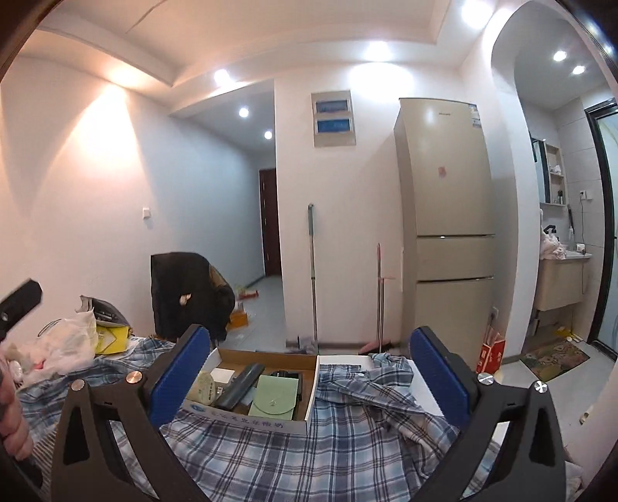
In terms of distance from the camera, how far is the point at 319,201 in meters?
1.758

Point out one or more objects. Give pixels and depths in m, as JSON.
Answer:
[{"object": "green pouch", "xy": [275, 394], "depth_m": 0.348}, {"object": "cardboard box", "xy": [247, 421], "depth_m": 0.301}]

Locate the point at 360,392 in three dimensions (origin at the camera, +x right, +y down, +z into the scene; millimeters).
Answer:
(91, 234, 359)

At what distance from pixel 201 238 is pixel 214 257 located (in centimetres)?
38.6

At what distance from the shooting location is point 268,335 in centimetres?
223.2

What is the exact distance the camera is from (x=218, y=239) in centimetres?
319.6

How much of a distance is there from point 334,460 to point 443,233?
1.224 m

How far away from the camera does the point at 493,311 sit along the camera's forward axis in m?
1.327

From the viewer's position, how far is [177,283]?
149.9cm

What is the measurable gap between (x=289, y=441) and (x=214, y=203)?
3.216 m

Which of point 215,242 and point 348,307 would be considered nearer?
point 348,307

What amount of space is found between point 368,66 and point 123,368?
238.1 cm

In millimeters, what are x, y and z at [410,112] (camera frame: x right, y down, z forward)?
(585, -831, 1077)

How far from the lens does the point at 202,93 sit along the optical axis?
5.967 feet

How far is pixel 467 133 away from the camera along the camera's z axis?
39.68 inches

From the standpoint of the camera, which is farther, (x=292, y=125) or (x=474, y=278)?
(x=292, y=125)

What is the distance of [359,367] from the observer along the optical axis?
0.468 meters

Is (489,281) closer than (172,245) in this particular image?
Yes
